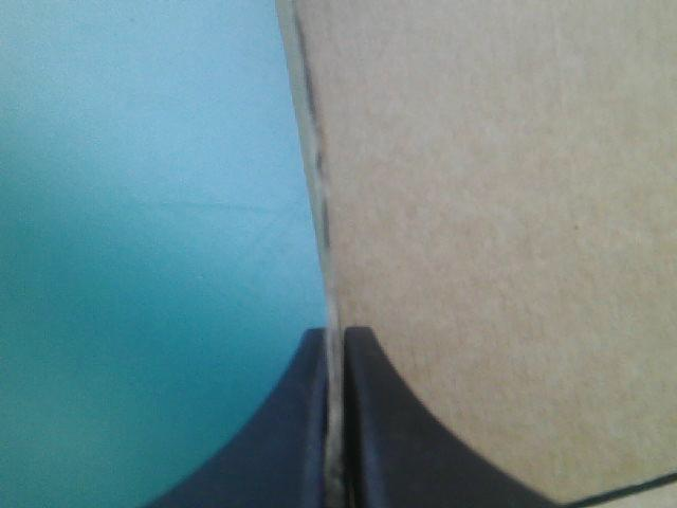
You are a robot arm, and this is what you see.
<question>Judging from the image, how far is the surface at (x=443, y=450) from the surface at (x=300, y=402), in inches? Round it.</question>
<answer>It comes to 1in.</answer>
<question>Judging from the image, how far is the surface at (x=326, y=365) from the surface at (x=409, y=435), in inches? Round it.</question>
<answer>It comes to 1in.</answer>
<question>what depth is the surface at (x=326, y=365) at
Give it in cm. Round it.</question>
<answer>I'd say 10cm.</answer>
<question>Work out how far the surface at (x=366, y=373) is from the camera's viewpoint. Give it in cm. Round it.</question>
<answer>Around 9cm.</answer>
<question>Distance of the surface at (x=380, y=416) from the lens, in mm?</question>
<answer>About 80mm.</answer>
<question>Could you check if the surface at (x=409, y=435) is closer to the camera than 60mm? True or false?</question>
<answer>False</answer>
